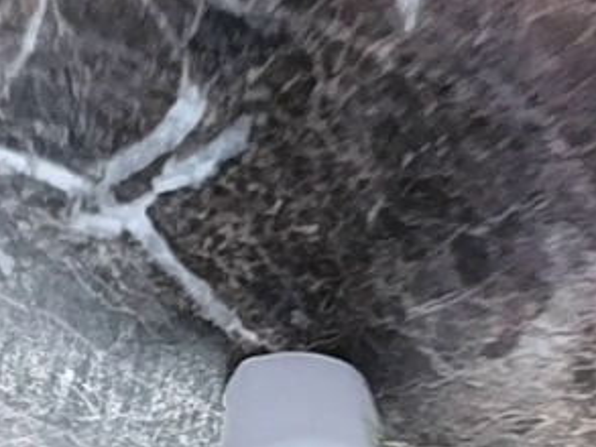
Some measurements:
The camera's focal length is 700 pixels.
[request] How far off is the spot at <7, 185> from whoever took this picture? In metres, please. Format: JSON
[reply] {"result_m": 0.113}
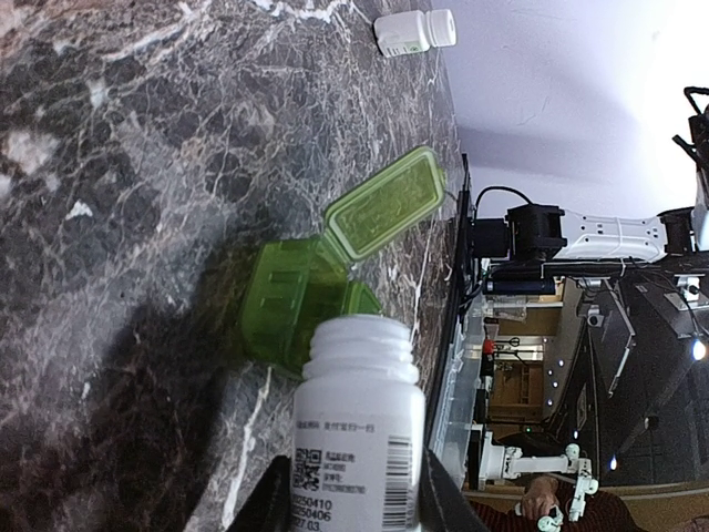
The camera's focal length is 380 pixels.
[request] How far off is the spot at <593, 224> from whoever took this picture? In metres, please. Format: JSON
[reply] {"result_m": 0.479}
